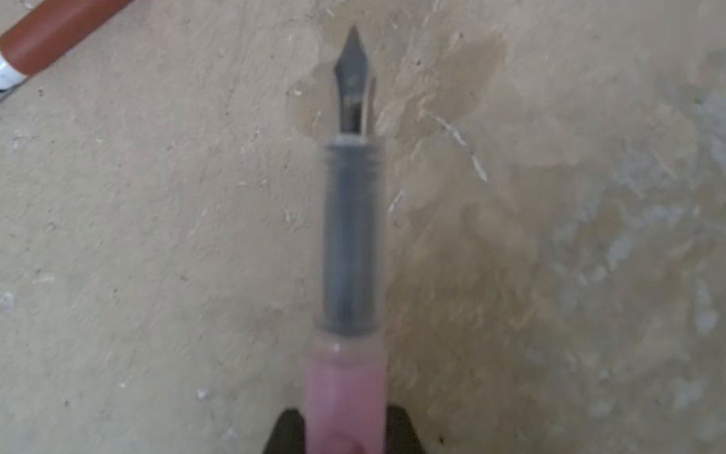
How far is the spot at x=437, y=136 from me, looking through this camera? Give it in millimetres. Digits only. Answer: 112
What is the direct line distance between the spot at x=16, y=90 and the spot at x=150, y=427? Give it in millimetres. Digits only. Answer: 82
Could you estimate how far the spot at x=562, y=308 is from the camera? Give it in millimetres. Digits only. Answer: 108
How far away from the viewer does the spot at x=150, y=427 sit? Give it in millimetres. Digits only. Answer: 117
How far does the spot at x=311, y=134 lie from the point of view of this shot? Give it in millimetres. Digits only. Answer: 115
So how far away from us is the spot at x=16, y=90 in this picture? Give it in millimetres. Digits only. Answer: 125
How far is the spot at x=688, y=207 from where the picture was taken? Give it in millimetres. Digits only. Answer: 106
